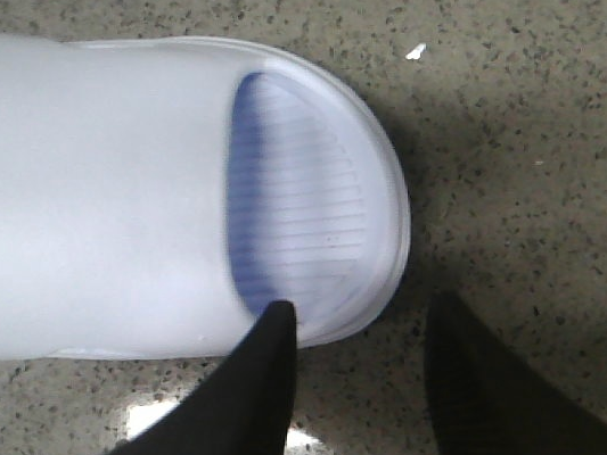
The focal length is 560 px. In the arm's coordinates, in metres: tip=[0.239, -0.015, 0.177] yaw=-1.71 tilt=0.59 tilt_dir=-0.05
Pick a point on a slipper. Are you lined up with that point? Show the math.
Slipper: at (188, 181)
Where the gripper would land: (377, 329)
Error right in the picture ~ -0.046 m
Error up in the picture ~ 0.039 m
Picture right, in the arm's axes = (cos(yaw), sin(yaw)) = (cos(-1.71), sin(-1.71)) = (-0.139, -0.990)
Picture up, in the arm's axes = (-sin(yaw), cos(yaw)) = (0.990, -0.139)
Move = error right * picture right + error up * picture up = -0.046 * (-0.139, -0.990) + 0.039 * (0.990, -0.139) = (0.045, 0.040) m
Target = tip + move = (0.239, -0.015) + (0.045, 0.040) = (0.284, 0.025) m
Length of the move = sqrt(0.045**2 + 0.040**2) = 0.060 m
Lined up (within 0.02 m)? 0.060 >= 0.02, so no
